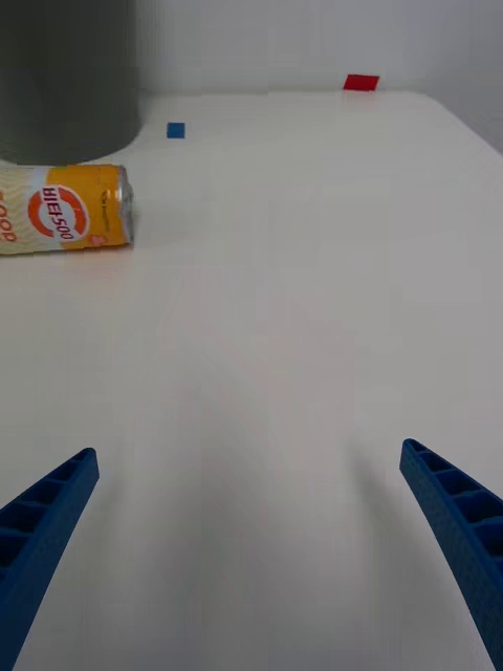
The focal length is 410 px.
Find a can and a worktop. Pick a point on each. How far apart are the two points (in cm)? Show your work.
Can: pixel (66, 220), depth ≈ 25.9 cm
Worktop: pixel (313, 315), depth ≈ 25.9 cm
Difference in the image plane ≈ 16.8 cm
Depth difference = 25.9 − 25.9 = 0.0 cm
Distance = √(difference in the image plane² + depth difference²) = √(16.8² + 0.0²) = 16.8 cm
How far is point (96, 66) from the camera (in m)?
0.330
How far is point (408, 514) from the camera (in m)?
0.181
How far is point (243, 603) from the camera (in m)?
0.156
